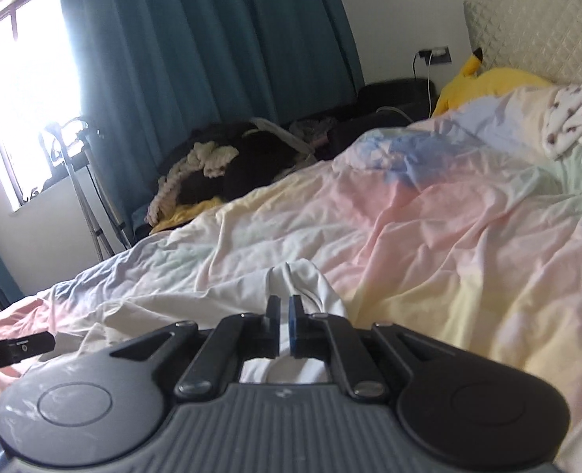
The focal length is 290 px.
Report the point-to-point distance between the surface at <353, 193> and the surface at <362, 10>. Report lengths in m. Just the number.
1.61
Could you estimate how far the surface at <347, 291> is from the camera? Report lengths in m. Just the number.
0.29
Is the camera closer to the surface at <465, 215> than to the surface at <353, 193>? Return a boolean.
True
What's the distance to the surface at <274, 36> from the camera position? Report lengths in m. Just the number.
1.42
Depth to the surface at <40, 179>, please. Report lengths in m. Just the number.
1.28
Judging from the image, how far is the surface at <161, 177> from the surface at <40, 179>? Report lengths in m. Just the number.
0.87
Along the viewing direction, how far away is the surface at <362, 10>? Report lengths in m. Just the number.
1.37
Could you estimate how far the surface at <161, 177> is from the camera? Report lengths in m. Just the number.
1.38
